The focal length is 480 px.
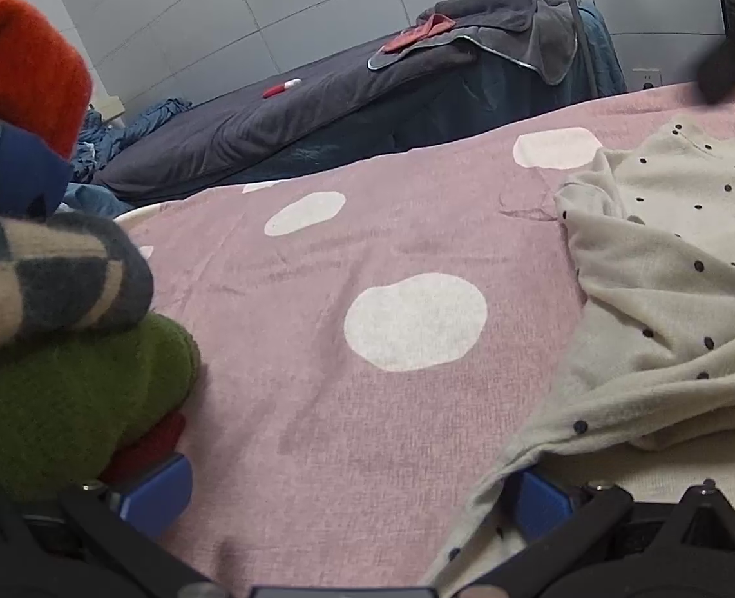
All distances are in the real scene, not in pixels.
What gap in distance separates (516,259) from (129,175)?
1.322 metres

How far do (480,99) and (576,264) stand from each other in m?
0.621

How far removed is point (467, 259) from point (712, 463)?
0.163 m

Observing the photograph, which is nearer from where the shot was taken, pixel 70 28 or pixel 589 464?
pixel 589 464

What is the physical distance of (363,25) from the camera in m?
1.411

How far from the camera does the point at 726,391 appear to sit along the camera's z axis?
0.350 feet

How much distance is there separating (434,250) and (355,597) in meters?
0.225

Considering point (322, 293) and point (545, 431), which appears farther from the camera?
point (322, 293)

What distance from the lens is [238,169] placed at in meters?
1.049

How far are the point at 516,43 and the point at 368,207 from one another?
20.96 inches

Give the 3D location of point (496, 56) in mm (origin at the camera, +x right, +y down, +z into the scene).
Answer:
(209, -391, 678)

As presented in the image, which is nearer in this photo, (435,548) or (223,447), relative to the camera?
(435,548)

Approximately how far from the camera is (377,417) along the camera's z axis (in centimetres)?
18.4

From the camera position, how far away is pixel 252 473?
0.180m

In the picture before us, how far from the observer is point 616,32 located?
3.507 feet

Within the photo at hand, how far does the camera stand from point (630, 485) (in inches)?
4.65

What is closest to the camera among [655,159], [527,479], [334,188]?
[527,479]

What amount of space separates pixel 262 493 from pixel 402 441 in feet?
0.190

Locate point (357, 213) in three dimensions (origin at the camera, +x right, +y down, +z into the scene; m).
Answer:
(-0.007, -0.062, 0.345)

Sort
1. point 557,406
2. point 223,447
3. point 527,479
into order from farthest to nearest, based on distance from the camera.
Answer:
point 223,447, point 557,406, point 527,479

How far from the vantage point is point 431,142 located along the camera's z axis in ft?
2.696

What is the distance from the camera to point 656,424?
0.116 m

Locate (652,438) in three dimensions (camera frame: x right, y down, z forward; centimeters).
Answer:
(8.7, 4.0, 12.2)
